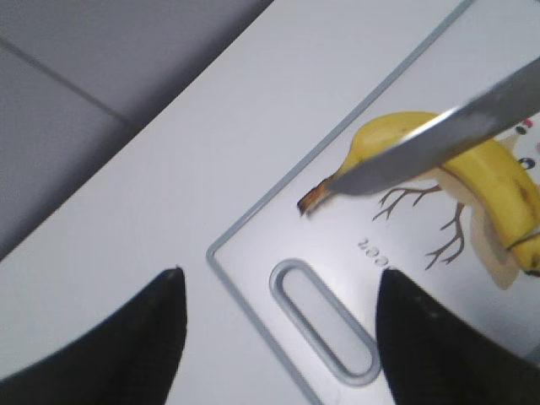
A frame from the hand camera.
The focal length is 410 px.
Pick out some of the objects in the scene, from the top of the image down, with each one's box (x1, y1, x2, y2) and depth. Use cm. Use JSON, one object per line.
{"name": "white cutting board", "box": [209, 0, 540, 404], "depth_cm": 33.6}
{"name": "yellow banana", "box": [298, 111, 540, 271], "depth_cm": 28.0}

